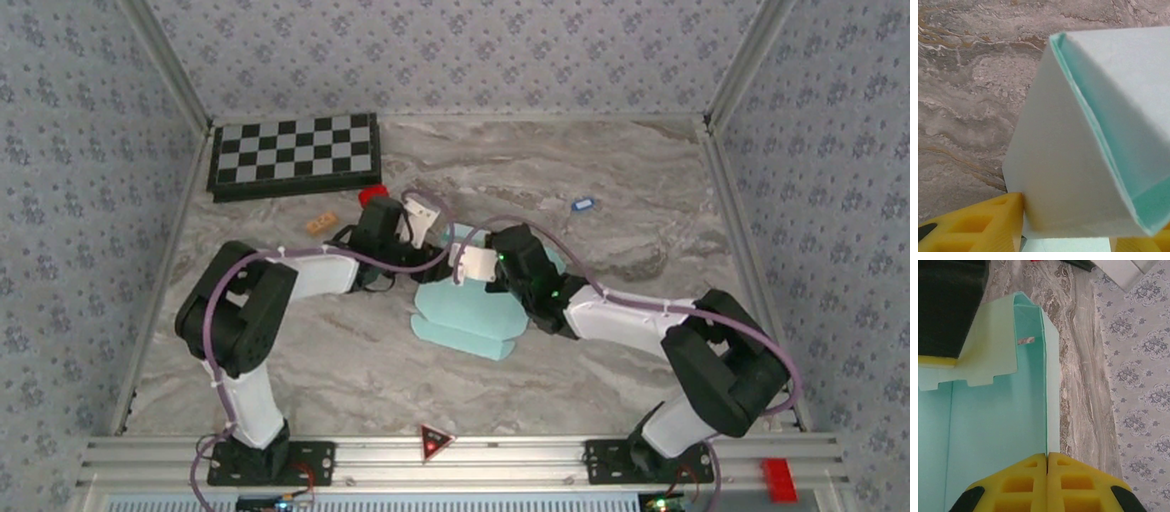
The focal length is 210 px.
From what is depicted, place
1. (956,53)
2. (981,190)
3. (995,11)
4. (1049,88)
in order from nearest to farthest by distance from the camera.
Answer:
(1049,88) → (981,190) → (956,53) → (995,11)

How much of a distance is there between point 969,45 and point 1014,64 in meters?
0.03

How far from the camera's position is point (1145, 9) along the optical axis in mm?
254

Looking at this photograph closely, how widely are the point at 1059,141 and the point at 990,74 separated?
0.349ft

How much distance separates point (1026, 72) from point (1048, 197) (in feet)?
0.36

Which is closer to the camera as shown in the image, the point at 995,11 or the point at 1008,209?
the point at 1008,209

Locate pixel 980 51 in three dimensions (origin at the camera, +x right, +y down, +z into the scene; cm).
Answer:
(-4.6, -5.4, 15.3)

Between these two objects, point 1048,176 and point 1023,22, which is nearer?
point 1048,176

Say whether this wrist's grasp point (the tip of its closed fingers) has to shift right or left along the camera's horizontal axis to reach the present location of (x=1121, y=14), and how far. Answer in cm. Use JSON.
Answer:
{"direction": "right", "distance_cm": 8.1}

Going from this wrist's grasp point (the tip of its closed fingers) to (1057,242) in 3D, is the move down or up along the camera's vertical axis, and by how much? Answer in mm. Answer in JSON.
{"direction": "down", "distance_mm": 38}

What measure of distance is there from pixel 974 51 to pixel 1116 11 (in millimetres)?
172

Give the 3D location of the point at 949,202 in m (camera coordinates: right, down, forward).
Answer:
(-0.052, 0.042, 0.116)

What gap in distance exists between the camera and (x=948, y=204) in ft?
0.38

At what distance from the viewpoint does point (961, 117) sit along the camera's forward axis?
0.436 ft

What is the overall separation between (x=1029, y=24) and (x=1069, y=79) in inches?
5.76

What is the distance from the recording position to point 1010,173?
4.39 inches

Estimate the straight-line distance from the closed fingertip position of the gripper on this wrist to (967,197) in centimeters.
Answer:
5.9

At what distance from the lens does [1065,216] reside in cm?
6.6

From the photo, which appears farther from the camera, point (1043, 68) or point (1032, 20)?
point (1032, 20)

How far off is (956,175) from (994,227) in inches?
2.68

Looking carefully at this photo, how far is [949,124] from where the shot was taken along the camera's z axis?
12.9 cm

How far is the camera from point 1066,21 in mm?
194

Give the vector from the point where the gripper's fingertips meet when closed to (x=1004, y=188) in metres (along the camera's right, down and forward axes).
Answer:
(-0.033, 0.003, 0.036)

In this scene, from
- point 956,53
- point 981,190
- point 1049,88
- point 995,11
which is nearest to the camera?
point 1049,88

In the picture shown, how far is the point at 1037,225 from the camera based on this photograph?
8.9 cm

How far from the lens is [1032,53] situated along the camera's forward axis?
16.8 cm

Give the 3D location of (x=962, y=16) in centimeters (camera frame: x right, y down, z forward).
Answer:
(-6.0, -8.1, 15.7)
